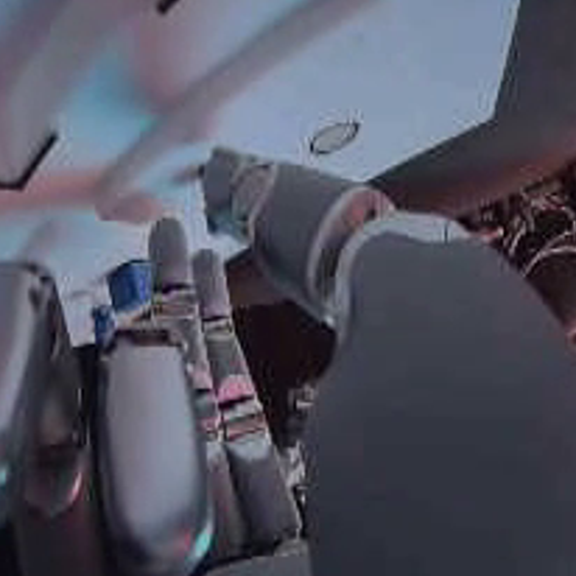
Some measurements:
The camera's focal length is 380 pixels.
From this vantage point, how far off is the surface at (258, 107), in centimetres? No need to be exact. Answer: Approx. 12 cm.
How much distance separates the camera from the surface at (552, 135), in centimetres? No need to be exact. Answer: Approx. 31 cm.
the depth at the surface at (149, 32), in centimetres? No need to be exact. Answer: Approx. 8 cm.
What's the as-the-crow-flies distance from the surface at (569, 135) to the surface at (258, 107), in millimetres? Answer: Approx. 386 mm.
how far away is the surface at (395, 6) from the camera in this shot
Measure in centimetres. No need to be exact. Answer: Approx. 10 cm.
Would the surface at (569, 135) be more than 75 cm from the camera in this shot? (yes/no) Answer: No.
